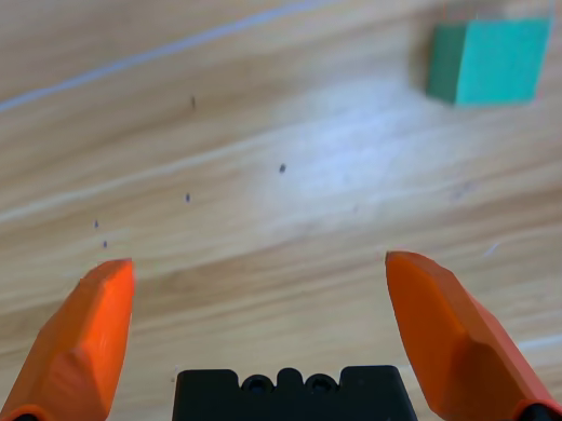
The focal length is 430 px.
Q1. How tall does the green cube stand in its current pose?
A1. Its top is 1.6 inches up.

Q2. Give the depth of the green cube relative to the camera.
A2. I'd estimate 8.3 inches.

